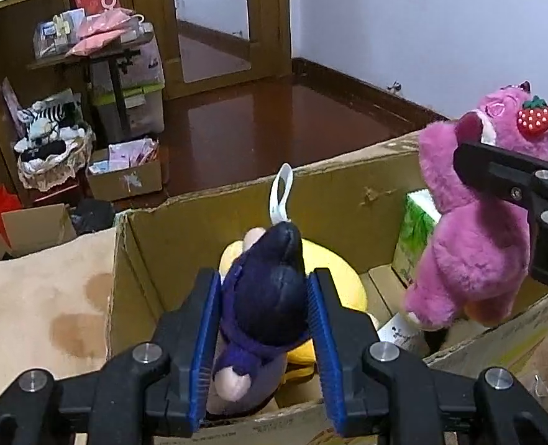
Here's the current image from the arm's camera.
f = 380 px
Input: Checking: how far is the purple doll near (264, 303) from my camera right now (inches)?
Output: 4.2 in
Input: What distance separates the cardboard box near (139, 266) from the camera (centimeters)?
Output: 23.4 cm
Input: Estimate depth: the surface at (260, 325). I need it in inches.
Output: 4.2 in
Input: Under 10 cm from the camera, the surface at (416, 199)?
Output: No
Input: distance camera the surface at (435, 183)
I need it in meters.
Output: 0.153 m
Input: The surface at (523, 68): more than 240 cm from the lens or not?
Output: No
